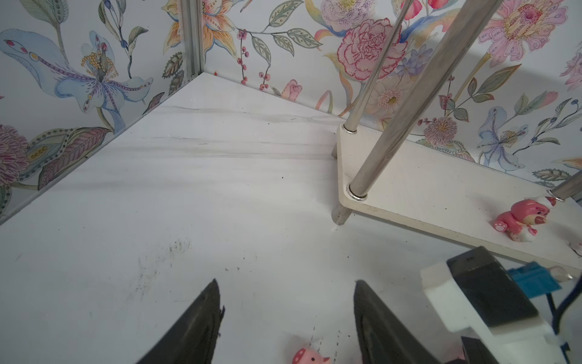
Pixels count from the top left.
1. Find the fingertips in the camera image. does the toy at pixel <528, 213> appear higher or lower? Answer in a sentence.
The toy at pixel <528, 213> is higher in the camera image.
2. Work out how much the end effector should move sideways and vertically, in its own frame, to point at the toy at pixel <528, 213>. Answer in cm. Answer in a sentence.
Aligning the claw with the toy at pixel <528, 213> in the end effector's frame takes 33.4 centimeters right and 8.0 centimeters down.
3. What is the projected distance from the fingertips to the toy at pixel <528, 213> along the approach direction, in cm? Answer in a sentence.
In the gripper's forward direction, the gap from the tips to the toy at pixel <528, 213> measures 16.5 centimeters.
